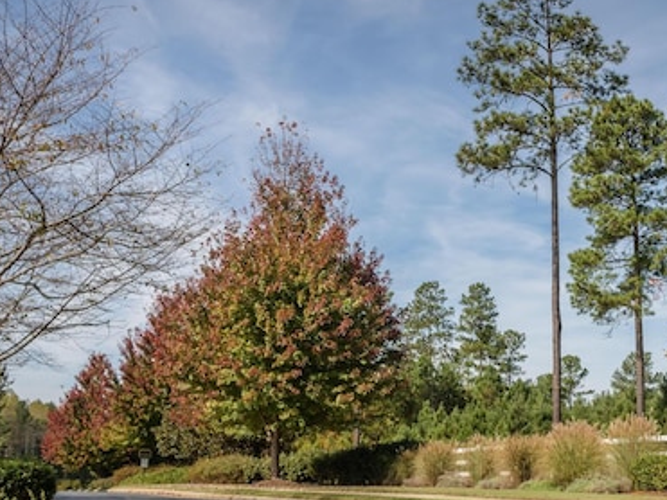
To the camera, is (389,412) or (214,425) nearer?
(214,425)

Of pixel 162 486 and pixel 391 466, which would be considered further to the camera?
pixel 162 486

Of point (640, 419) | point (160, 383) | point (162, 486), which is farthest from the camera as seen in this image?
point (160, 383)

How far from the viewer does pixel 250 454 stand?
45904 mm

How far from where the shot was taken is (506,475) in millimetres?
26854

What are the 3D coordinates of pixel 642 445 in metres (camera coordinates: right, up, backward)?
(7.63, -4.82, -23.57)

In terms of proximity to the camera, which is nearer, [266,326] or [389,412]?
[266,326]

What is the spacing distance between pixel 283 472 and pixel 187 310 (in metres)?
7.31

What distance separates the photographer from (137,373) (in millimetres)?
50388

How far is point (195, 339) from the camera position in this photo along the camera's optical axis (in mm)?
33805

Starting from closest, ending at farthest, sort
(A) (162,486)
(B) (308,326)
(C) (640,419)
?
(C) (640,419) < (B) (308,326) < (A) (162,486)

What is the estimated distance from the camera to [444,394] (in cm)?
6726

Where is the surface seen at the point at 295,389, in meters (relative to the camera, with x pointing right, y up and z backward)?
(-1.15, -4.31, -30.38)

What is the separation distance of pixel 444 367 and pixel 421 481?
1578 inches

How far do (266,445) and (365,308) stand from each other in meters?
16.7

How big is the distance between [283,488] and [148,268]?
13.0m

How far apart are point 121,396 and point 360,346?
2375cm

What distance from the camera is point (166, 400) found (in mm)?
50950

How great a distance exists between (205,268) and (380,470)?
9.15 meters

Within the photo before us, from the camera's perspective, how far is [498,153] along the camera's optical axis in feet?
125

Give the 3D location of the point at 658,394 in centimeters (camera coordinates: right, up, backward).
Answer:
(1275, -568, -3741)

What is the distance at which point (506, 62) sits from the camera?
127 ft

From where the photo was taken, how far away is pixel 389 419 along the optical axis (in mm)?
45172
